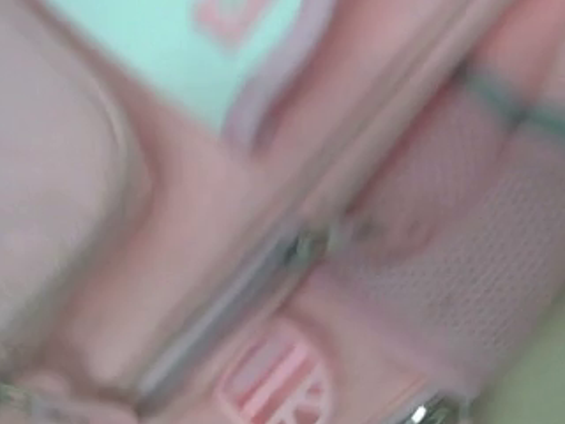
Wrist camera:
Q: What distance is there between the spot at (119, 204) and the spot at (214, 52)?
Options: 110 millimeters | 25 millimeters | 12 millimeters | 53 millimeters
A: 53 millimeters
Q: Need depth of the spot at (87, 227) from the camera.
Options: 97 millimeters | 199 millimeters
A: 199 millimeters
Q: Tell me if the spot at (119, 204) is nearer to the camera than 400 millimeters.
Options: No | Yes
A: Yes
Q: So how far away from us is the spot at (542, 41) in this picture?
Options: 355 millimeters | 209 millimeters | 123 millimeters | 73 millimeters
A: 209 millimeters
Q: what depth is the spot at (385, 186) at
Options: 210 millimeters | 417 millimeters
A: 210 millimeters
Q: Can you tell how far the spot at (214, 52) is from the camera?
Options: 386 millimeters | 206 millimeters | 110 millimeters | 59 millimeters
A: 206 millimeters
